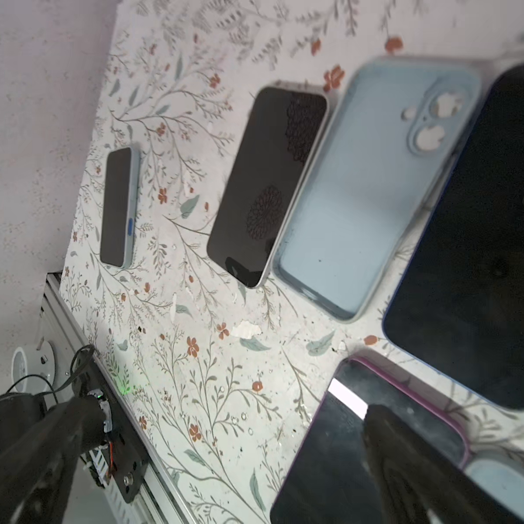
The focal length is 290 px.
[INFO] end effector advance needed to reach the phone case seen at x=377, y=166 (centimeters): 13.3
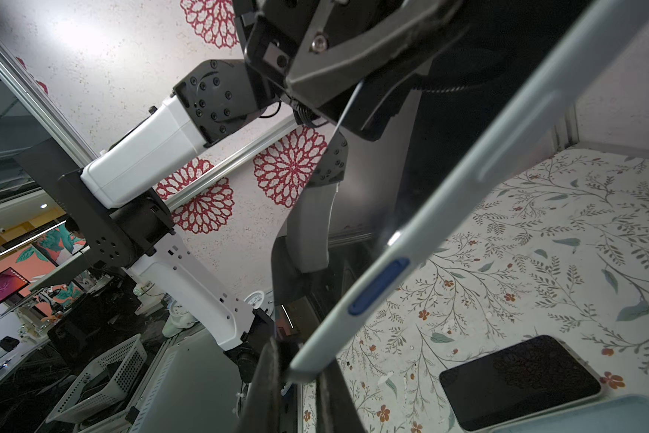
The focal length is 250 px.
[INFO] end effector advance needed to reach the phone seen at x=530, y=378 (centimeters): 12.7
